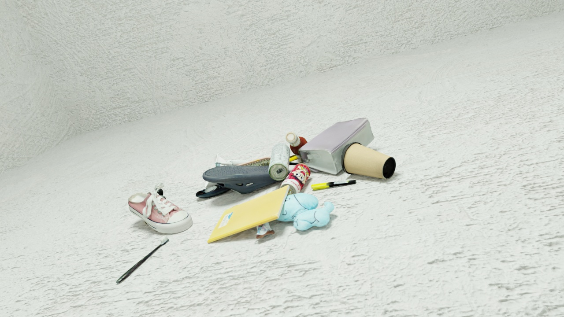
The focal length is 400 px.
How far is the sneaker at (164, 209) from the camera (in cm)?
115.3
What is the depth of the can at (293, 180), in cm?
114.5
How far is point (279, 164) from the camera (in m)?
1.182
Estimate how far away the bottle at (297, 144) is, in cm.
128.6
